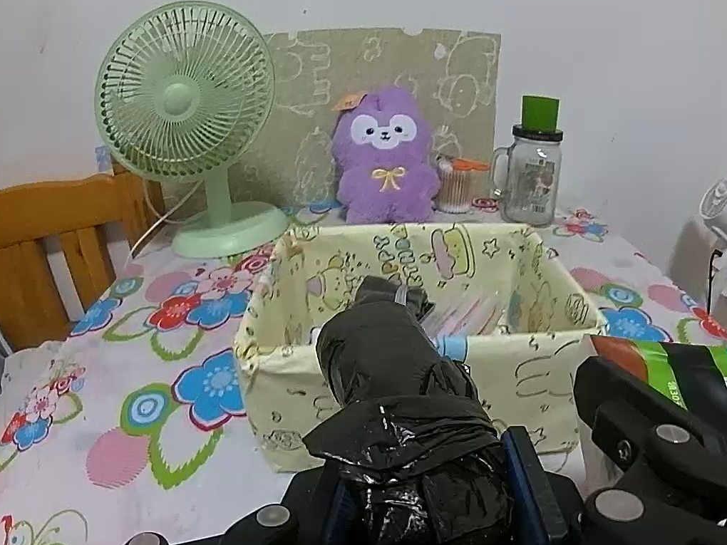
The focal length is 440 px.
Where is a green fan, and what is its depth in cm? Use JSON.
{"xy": [184, 85], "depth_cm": 35.8}
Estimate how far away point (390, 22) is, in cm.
54.8
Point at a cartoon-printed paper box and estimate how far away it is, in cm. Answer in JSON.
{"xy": [522, 368], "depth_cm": 21.6}
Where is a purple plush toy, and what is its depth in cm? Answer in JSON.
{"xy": [390, 182], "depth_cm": 55.3}
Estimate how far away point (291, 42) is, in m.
0.54
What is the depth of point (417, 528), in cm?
8.6
